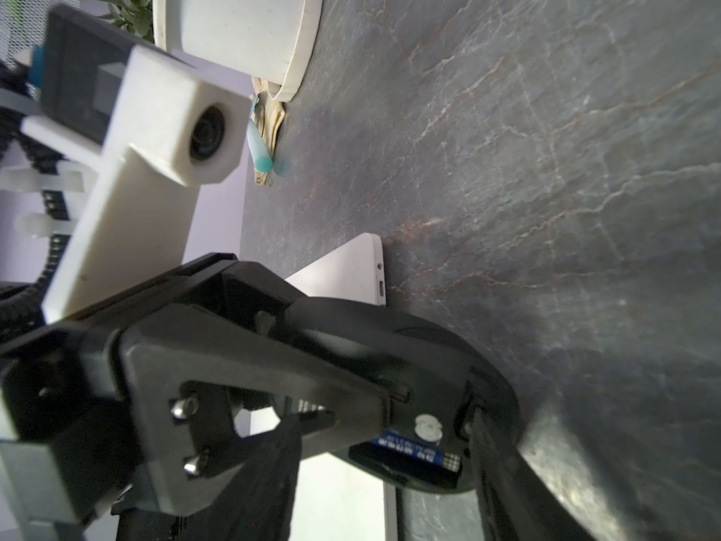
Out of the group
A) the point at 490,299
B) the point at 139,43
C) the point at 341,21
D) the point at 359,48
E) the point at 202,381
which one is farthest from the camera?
the point at 341,21

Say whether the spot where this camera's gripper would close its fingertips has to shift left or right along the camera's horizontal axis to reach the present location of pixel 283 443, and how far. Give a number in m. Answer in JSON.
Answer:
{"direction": "left", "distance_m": 0.029}

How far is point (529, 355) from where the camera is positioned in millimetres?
105

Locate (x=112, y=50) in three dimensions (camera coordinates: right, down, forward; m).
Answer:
(-0.060, -0.050, 0.078)

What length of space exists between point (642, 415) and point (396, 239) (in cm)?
12.8

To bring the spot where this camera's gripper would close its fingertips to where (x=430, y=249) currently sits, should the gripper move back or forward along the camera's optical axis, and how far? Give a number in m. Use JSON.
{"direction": "forward", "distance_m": 0.057}

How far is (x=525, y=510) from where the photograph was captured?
0.064m

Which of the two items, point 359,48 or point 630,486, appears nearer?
point 630,486

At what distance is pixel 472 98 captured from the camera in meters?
0.136

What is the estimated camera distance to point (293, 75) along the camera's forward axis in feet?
1.162

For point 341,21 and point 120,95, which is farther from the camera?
point 341,21

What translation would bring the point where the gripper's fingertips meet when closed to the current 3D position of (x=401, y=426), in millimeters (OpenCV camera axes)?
(6, 0, 6)

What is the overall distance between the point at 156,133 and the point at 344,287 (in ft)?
0.461

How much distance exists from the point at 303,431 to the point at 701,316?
112 mm

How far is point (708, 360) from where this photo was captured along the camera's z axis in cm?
6.7

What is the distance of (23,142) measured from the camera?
95 millimetres

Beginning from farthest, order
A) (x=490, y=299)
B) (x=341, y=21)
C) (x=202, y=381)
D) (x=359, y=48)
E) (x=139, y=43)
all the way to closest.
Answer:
(x=341, y=21) → (x=359, y=48) → (x=490, y=299) → (x=202, y=381) → (x=139, y=43)

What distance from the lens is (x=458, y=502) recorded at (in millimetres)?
128

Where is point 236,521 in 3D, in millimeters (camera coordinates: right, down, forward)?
(-25, 48, 66)

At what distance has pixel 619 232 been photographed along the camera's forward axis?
84mm

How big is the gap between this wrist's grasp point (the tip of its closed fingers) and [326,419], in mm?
19

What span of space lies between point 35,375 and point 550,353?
150 millimetres

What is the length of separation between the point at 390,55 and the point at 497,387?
7.91 inches

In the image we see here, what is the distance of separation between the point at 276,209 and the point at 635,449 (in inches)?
16.04

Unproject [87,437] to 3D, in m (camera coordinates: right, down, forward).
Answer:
(-0.070, 0.040, 0.085)

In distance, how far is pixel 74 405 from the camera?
89 mm

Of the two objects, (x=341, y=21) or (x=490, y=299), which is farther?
(x=341, y=21)
